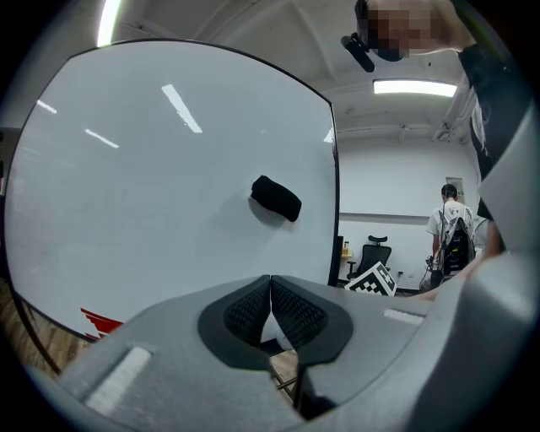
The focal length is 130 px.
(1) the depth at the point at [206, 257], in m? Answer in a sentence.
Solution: The camera is separated from the point at [206, 257] by 0.221 m.
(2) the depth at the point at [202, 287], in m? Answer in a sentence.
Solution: The camera is separated from the point at [202, 287] by 0.215 m.
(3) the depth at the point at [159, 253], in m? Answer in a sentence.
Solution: The camera is separated from the point at [159, 253] by 0.181 m.
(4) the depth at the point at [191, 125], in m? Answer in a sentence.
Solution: The camera is separated from the point at [191, 125] by 0.204 m.
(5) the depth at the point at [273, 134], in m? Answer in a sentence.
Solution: The camera is separated from the point at [273, 134] by 0.297 m.
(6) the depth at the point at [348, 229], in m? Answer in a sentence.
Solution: The camera is separated from the point at [348, 229] by 2.367 m.
